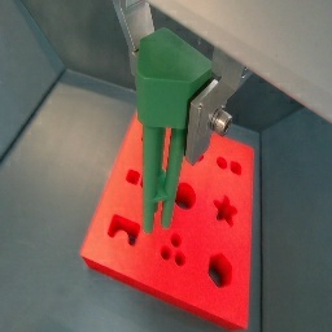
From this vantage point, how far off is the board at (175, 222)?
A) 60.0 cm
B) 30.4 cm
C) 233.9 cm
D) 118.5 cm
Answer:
B
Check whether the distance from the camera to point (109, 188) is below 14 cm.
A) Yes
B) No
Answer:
B
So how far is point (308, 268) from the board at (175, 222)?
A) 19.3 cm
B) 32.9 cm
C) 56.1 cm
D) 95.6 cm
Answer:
A
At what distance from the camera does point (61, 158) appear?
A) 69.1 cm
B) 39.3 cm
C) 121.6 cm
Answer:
B
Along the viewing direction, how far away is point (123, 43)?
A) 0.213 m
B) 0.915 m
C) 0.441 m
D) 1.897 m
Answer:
C
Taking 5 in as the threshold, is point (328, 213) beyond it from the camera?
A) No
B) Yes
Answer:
B
